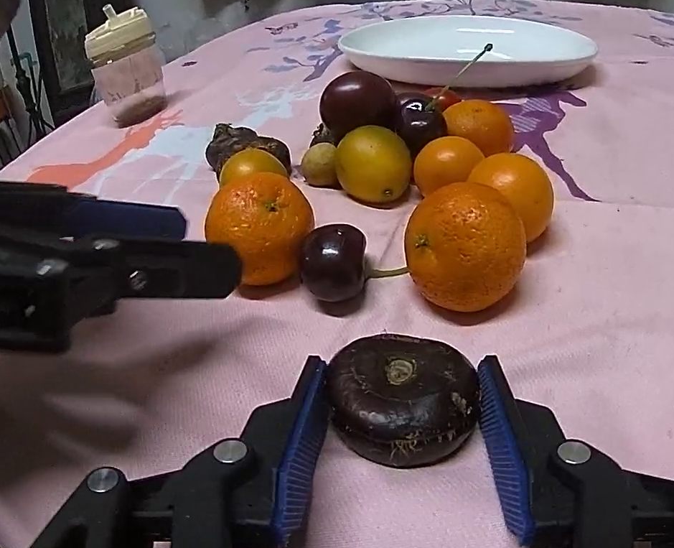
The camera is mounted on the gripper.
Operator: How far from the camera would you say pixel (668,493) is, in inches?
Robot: Maybe 2.3 in.
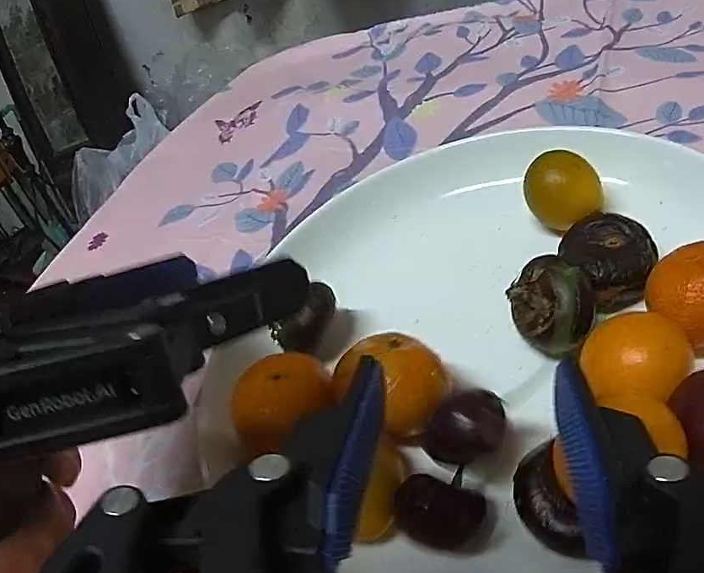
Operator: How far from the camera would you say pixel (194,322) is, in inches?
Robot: Maybe 5.2 in.
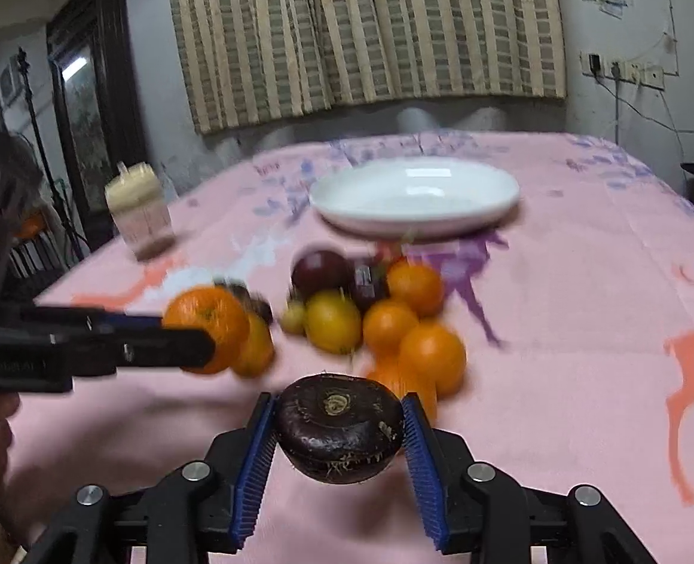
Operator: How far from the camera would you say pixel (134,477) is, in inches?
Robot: Maybe 6.3 in.
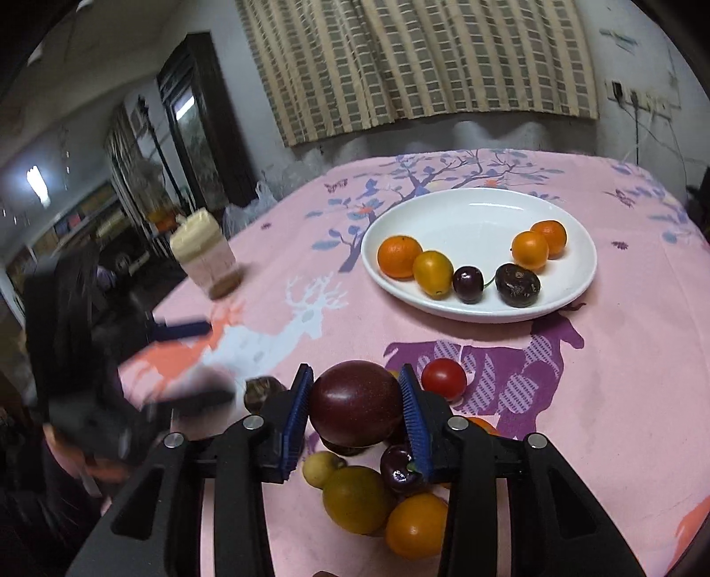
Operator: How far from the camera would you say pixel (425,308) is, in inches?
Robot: Maybe 8.1 in.
